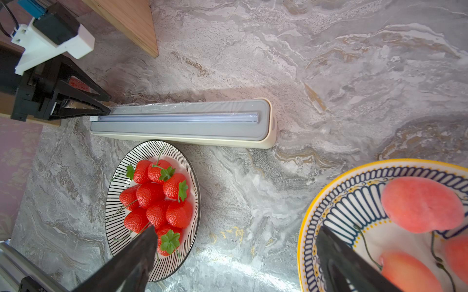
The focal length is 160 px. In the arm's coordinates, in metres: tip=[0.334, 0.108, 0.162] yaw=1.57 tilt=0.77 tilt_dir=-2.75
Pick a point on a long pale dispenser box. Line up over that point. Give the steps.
Long pale dispenser box: at (182, 126)
Going straight down, the gripper lands at: (273, 207)
Gap right in the picture ≈ -0.115 m
Gap up in the picture ≈ 0.105 m
Picture right, in the arm's axes = (cos(yaw), sin(yaw)) = (cos(1.57), sin(1.57)) = (0.001, 1.000)
Picture up, in the arm's axes = (-sin(yaw), cos(yaw)) = (-1.000, 0.001)
Move = gap right × picture right + gap up × picture up = -0.115 × (0.001, 1.000) + 0.105 × (-1.000, 0.001) = (-0.105, -0.115) m
Target = tip + move = (0.334, 0.108) + (-0.105, -0.115) = (0.229, -0.007) m
Length of the move = √((-0.105)² + (-0.115)²) = 0.156 m
Lined up already (within 0.02 m)? 0.156 ≥ 0.02, so no
